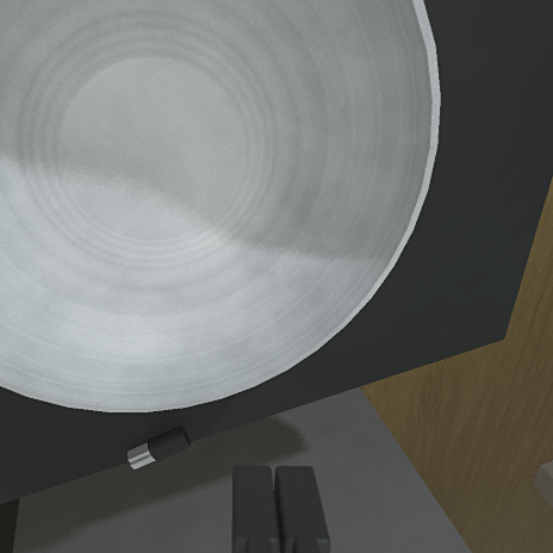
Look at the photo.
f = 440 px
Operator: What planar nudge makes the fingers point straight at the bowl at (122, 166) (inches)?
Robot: left by 2.3 inches, then up by 2.9 inches
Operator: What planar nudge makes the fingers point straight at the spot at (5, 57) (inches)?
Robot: left by 3.4 inches, then up by 4.3 inches
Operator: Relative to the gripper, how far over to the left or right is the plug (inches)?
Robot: left by 2.3 inches
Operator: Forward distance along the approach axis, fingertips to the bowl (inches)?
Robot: 4.0 inches
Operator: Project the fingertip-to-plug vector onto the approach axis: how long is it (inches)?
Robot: 5.6 inches
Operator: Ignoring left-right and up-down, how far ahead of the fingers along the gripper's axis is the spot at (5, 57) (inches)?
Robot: 2.9 inches
